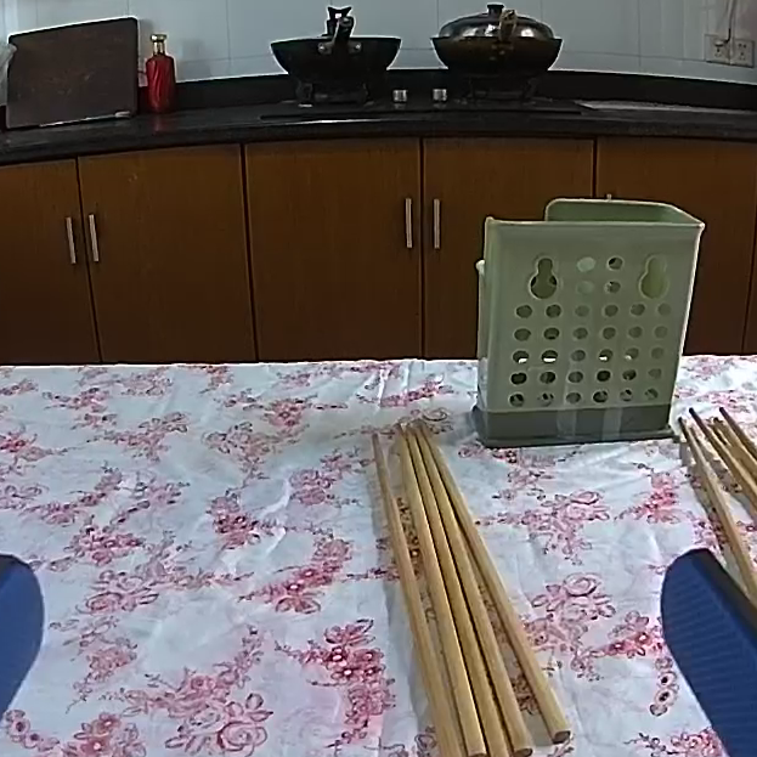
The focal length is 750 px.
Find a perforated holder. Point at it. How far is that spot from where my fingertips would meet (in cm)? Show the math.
Where the fingertips would meet: pixel (355, 550), depth ≈ 13.1 cm
Perforated holder: pixel (587, 289), depth ≈ 41.9 cm
Forward = object depth − fingertip depth = 41.9 − 13.1 = 28.8 cm
Right of the fingertips ≈ 13.5 cm
Down from the fingertips ≈ -7.3 cm
Straight-line distance = √(forward² + right² + down²) = √(28.8² + 13.5² + (-7.3)²) = 32.6 cm
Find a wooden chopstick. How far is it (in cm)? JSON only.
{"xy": [438, 700], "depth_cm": 25.9}
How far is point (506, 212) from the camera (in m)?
1.558
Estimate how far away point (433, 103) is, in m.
1.641
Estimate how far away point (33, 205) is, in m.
1.568
